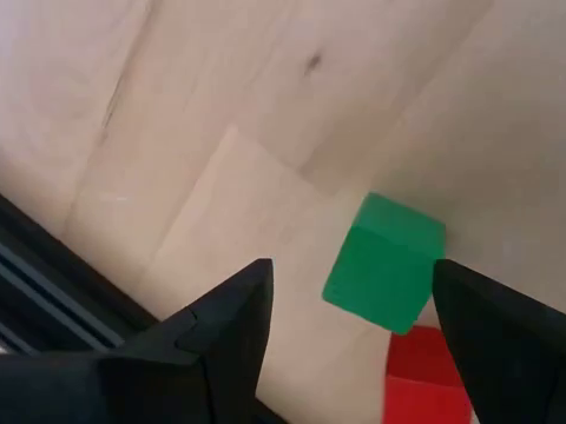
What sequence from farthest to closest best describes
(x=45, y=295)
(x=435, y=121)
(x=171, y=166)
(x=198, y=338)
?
(x=45, y=295), (x=171, y=166), (x=435, y=121), (x=198, y=338)

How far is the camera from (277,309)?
16.7 centimetres

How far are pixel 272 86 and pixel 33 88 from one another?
109mm

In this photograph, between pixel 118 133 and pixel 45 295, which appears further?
pixel 45 295

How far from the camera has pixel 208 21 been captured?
5.19 inches

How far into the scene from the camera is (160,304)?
0.192 m

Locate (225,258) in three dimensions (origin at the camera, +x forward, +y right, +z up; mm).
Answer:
(167, -24, -20)

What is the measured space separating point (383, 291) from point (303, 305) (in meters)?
0.057

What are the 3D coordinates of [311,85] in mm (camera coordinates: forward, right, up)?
(127, 10, 42)

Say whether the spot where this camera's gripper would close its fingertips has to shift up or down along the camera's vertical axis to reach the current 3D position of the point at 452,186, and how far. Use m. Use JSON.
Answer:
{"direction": "up", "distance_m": 0.029}

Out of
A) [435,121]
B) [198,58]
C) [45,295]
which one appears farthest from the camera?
[45,295]

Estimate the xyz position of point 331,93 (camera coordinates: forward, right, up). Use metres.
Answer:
(0.125, 0.016, 0.039)

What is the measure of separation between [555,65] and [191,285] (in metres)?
0.161

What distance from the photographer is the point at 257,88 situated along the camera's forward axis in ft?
0.440

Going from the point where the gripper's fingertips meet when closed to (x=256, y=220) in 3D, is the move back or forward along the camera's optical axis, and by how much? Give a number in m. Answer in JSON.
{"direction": "forward", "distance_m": 0.046}

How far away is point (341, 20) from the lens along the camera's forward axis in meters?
0.116

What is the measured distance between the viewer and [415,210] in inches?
5.07

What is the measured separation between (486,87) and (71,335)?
0.209 metres

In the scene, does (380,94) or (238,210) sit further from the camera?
(238,210)

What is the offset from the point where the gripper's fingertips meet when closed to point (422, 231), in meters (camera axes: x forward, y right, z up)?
(0.009, 0.024, 0.014)

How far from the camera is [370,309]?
0.374 ft

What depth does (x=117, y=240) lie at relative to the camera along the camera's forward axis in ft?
0.612

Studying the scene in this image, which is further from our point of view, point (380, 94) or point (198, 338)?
point (380, 94)

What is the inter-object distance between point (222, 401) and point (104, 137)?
133 mm

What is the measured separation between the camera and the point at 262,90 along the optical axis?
0.134 metres

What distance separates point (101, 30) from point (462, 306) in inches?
6.06

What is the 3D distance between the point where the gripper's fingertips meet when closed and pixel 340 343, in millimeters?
65
